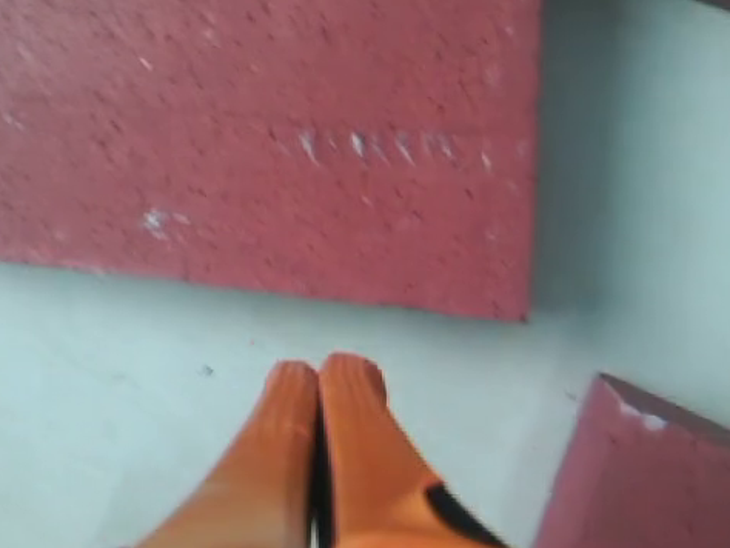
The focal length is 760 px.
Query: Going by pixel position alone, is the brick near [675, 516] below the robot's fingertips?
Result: Yes.
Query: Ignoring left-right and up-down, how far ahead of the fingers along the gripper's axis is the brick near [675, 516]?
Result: Approximately 0.056 m.
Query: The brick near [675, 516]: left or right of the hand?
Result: right
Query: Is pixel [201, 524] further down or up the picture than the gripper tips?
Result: Down.
